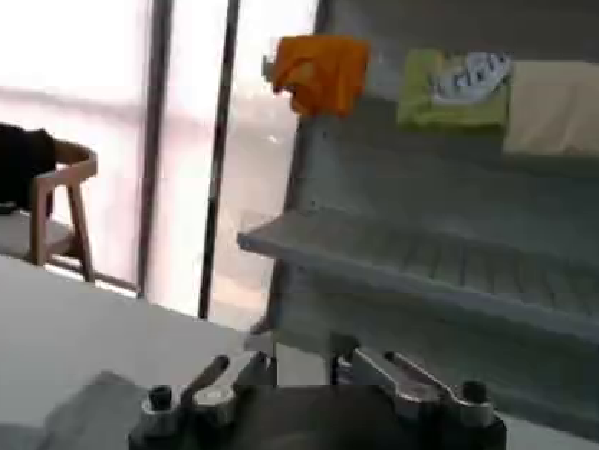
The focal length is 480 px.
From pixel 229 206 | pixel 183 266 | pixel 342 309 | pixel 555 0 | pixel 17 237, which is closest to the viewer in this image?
pixel 229 206

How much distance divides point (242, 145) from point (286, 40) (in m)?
0.225

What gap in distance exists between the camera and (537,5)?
1139 millimetres

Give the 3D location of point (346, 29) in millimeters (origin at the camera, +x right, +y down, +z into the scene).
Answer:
(126, -522, 1297)

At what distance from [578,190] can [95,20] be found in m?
1.765

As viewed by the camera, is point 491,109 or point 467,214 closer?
point 491,109

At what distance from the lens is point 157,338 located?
44.7cm

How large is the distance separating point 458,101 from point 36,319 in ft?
2.431

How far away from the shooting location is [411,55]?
2.926 feet

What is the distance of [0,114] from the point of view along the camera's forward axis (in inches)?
83.06

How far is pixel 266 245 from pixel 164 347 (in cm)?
59.7

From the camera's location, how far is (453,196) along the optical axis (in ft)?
4.114

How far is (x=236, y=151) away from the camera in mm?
980

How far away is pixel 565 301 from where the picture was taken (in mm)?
923

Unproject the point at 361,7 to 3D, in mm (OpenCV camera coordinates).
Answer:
(162, -569, 1276)

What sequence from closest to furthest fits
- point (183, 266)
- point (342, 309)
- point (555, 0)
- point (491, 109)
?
point (491, 109) → point (555, 0) → point (342, 309) → point (183, 266)

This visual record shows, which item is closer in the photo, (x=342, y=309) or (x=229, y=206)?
(x=229, y=206)

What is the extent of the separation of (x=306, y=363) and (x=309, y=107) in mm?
622

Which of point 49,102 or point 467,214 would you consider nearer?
point 467,214

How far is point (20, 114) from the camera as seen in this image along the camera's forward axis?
2067mm

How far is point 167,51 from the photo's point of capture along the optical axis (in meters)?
1.743

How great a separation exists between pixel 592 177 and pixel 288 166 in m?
0.751

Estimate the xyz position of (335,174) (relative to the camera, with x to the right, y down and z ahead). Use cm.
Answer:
(10.0, -14.0, 135.0)
